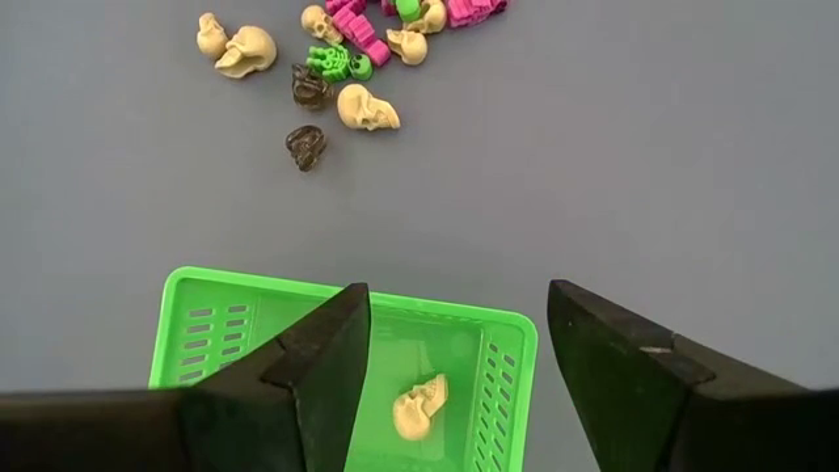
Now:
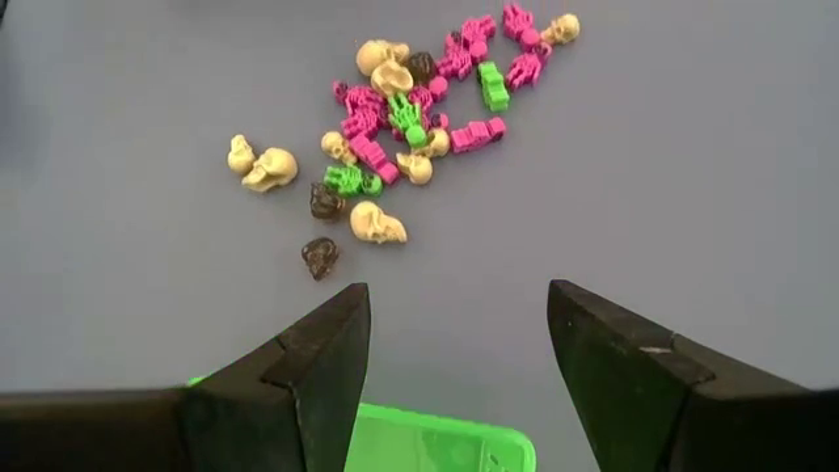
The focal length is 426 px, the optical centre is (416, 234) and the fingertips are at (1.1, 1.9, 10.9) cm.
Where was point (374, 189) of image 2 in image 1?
[362, 70]
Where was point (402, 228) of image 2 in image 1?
[394, 113]
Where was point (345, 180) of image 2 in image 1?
[330, 61]
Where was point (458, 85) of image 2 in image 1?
out of view
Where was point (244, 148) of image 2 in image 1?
[214, 28]
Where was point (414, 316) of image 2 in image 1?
[409, 207]
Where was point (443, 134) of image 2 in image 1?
[439, 5]
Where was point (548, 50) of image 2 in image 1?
out of view
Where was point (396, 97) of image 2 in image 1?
out of view
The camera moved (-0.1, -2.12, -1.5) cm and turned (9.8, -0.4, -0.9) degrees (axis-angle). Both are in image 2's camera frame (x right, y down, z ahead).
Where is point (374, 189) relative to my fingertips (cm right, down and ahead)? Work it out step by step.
Match in image 1: (362, 70)
Lens distortion: small
Corrected for the turn = (362, 70) rotated by (-9.8, 0.4, 0.9) degrees = (369, 149)
Disparity in y = 149 - 189 = -40 px
Pixels from centre = 149 - 234 = -85 px
Depth = (focal length * move down - pixels from centre * move ahead) / disparity = (426 * (-2.12) - (-85) * (-1.5)) / (-40) = (-903.12 - 127.5) / (-40) = -1030.62 / (-40) = 25.8 cm
Right of the camera = (x - centre x) * depth / focal length = (374 - 416) * 25.8 / 426 = -2.5 cm
Down from the camera = (y - centre y) * depth / focal length = (189 - 234) * 25.8 / 426 = -2.7 cm
Offset = (right, down, depth) - fingertips = (-2.5, -2.7, 25.8) - (1.1, 1.9, 10.9) = (-3.6, -4.6, 14.9) cm
If I closed now, would that point be between the fingertips? no
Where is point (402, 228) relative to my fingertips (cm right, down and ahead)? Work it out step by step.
Match in image 1: (394, 113)
Lens distortion: small
Corrected for the turn = (394, 113) rotated by (-9.8, 0.4, 0.9) degrees = (399, 189)
Disparity in y = 189 - 228 = -39 px
Pixels from centre = 189 - 234 = -45 px
Depth = (focal length * move down - pixels from centre * move ahead) / disparity = (426 * (-2.12) - (-45) * (-1.5)) / (-39) = (-903.12 - 67.5) / (-39) = -970.62 / (-39) = 24.9 cm
Right of the camera = (x - centre x) * depth / focal length = (402 - 416) * 24.9 / 426 = -0.8 cm
Down from the camera = (y - centre y) * depth / focal length = (228 - 234) * 24.9 / 426 = -0.4 cm
Offset = (right, down, depth) - fingertips = (-0.8, -0.4, 24.9) - (1.1, 1.9, 10.9) = (-1.9, -2.3, 14.0) cm
If I closed now, would that point be between the fingertips? no
